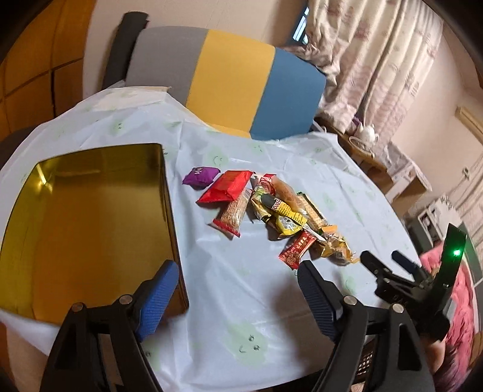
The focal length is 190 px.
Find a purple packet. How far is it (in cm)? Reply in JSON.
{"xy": [202, 176], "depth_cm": 30.2}
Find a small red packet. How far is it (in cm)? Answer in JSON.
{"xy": [227, 188], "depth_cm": 29.7}
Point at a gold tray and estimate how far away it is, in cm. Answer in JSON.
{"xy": [89, 230], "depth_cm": 20.1}
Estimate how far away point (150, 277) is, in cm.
19.9
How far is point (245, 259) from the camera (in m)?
0.256
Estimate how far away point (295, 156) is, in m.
0.537
